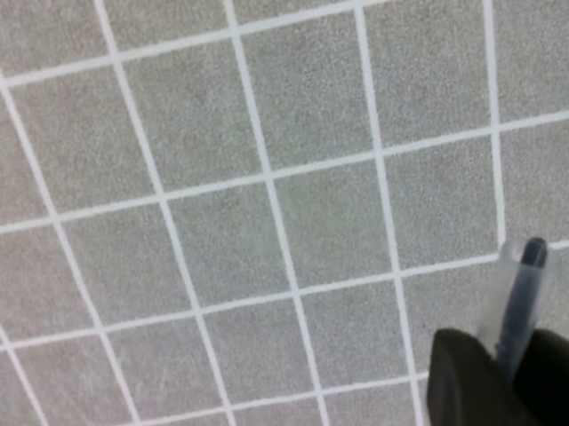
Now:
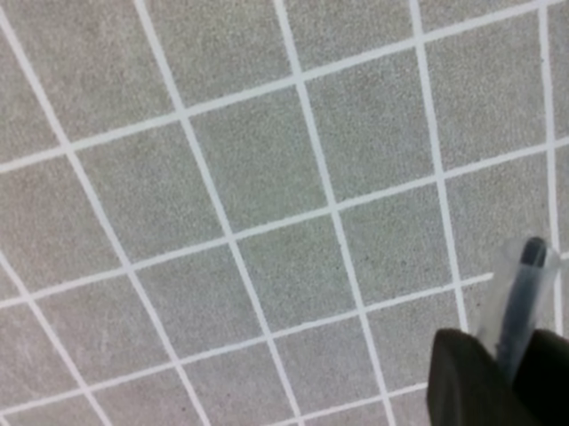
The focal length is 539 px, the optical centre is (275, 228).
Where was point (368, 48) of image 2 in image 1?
[446, 132]
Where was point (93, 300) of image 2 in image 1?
[160, 338]
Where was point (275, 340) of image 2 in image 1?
[325, 396]
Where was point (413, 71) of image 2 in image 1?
[486, 156]
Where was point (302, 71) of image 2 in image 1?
[383, 147]
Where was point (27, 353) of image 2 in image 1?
[90, 383]
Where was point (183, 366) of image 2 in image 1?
[234, 412]
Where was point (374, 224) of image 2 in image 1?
[434, 294]
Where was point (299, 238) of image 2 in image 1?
[360, 299]
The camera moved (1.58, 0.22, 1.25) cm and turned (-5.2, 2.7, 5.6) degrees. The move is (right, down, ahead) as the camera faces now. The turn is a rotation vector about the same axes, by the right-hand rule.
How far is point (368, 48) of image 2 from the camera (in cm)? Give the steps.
Same point in image 1: (446, 132)
Lens distortion: small
With the camera's turn undone = (446, 132) rotated by (5.2, -2.7, -5.6) degrees = (409, 67)
Disparity in x = 409 - 368 = 41 px
Pixels from centre = 409 - 275 = 134 px
Depth = (focal length * move right - pixels from centre * move ahead) / disparity = (539 * 1.58 - 134 * 1.25) / 41 = (851.62 - 167.5) / 41 = 684.12 / 41 = 16.7 cm
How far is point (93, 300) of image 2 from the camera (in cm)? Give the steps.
Same point in image 1: (160, 338)
Lens distortion: small
With the camera's turn undone = (160, 338) rotated by (5.2, -2.7, -5.6) degrees = (144, 301)
Disparity in x = 144 - 93 = 51 px
Pixels from centre = 144 - 275 = -131 px
Depth = (focal length * move right - pixels from centre * move ahead) / disparity = (539 * 1.58 - (-131) * 1.25) / 51 = (851.62 - (-163.75)) / 51 = 1015.37 / 51 = 19.9 cm
